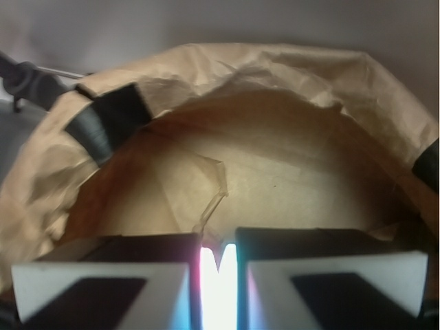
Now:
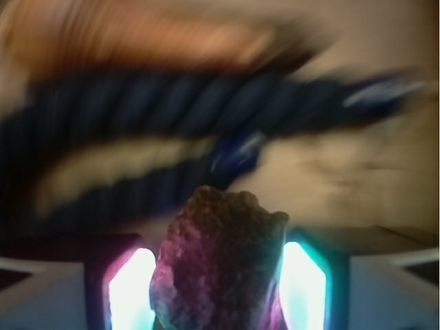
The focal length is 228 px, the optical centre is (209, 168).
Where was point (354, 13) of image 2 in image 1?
[307, 171]
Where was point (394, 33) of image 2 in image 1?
[333, 176]
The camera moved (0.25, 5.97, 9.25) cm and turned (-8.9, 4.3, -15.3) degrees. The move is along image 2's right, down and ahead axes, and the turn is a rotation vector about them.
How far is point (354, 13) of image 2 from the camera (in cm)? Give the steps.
Match in image 1: (307, 171)
Lens distortion: too large to triangulate
Estimated depth ≈ 8.8 cm
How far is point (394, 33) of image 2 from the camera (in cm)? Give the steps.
Match in image 1: (333, 176)
Lens distortion: too large to triangulate
Estimated depth ≈ 8.5 cm
